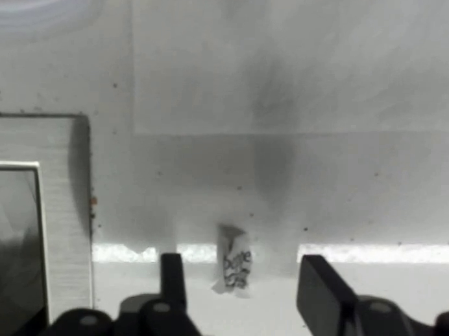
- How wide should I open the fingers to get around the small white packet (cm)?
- About 1.4 centimetres.
